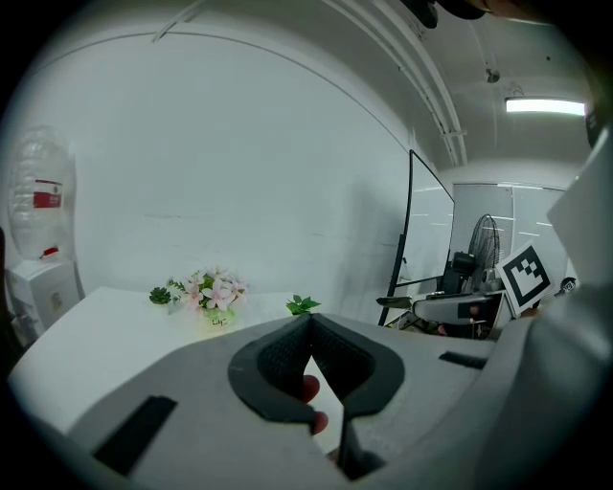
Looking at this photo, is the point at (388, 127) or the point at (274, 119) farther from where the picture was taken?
Farther: the point at (388, 127)
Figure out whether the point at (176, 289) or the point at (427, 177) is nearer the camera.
Pretty sure it's the point at (176, 289).
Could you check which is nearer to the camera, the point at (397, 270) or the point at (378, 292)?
I'd say the point at (397, 270).
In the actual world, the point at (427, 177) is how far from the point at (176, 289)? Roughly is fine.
The distance is about 157 centimeters.
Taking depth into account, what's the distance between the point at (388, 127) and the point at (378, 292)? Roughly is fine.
About 169 centimeters.
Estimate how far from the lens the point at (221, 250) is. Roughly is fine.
Somewhere near 57 centimeters.
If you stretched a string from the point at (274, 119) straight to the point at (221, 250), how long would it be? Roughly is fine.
It's about 70 centimeters.
